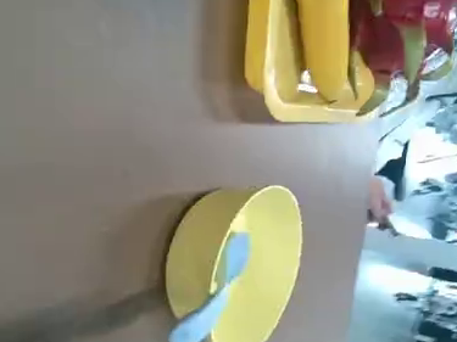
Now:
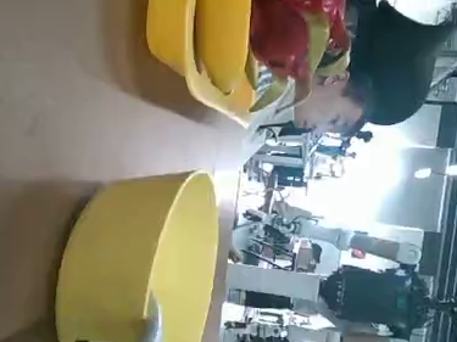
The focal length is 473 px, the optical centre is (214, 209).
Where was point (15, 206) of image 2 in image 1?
[134, 215]
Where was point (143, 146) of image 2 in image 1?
[245, 158]
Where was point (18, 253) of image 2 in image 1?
[138, 244]
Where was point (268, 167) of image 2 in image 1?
out of view
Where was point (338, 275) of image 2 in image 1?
out of view
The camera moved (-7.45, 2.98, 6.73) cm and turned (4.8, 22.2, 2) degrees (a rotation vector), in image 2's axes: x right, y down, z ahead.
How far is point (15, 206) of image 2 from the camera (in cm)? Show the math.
In image 1: (134, 215)
Lens distortion: small
Corrected for the turn = (134, 215) rotated by (-4.8, -22.2, -2) degrees = (-79, 266)
Disparity in x = -79 - 15 = -94 px
Pixels from centre = -79 - 214 = -293 px
Depth = (focal length * move right - pixels from centre * move ahead) / disparity = (473 * (-7.45) - (-293) * 6.73) / (-94) = (-3523.85 - (-1971.89)) / (-94) = -1551.96 / (-94) = 16.5 cm
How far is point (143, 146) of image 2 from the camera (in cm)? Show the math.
In image 1: (245, 158)
Lens distortion: small
Corrected for the turn = (245, 158) rotated by (-4.8, -22.2, -2) degrees = (55, 199)
Disparity in x = 55 - 143 = -88 px
Pixels from centre = 55 - 214 = -159 px
Depth = (focal length * move right - pixels from centre * move ahead) / disparity = (473 * (-7.45) - (-159) * 6.73) / (-88) = (-3523.85 - (-1070.07)) / (-88) = -2453.78 / (-88) = 27.9 cm
